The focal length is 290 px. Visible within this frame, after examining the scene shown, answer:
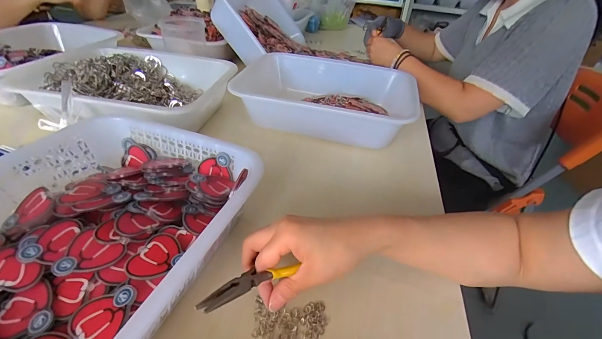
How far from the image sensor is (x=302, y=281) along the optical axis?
0.252m

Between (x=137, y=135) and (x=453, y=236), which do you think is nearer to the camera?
(x=453, y=236)

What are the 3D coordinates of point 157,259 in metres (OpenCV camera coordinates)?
(-0.140, 0.088, 0.286)

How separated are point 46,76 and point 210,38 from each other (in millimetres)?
366

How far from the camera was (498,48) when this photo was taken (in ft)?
1.998

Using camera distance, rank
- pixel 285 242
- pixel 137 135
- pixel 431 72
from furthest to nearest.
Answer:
1. pixel 431 72
2. pixel 137 135
3. pixel 285 242

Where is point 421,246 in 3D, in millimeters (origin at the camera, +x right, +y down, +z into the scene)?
(118, 76, 285)

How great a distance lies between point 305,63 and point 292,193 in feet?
0.998

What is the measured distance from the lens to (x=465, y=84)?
2.033ft

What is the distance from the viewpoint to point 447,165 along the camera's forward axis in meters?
0.812

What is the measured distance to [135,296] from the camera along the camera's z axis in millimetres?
256

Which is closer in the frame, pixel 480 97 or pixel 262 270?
pixel 262 270

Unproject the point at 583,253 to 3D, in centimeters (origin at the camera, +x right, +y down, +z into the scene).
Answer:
(24.1, 7.1, 24.8)

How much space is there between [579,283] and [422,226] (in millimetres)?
147

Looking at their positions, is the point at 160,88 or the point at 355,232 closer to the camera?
the point at 355,232

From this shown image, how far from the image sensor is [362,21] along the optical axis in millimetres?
1327

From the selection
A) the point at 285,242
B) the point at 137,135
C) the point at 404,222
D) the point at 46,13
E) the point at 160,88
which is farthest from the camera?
the point at 46,13

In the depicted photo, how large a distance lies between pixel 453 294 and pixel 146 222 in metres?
0.343

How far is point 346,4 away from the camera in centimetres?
120.2

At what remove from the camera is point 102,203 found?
1.032 feet

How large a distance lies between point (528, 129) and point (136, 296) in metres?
0.864

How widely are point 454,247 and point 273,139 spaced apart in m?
0.358

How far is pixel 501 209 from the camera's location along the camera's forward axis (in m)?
0.735
